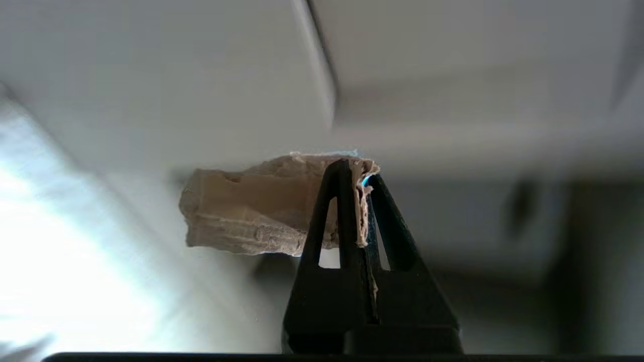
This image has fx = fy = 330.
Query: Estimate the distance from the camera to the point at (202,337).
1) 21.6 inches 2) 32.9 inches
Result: 2
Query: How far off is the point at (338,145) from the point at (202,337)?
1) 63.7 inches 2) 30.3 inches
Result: 2
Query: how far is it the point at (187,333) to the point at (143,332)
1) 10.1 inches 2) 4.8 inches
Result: 2
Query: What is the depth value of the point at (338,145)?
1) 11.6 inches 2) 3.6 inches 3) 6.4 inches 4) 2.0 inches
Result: 1
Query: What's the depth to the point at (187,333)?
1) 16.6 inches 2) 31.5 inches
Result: 2
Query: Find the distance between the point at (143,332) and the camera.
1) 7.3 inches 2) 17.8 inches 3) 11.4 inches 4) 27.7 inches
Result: 4
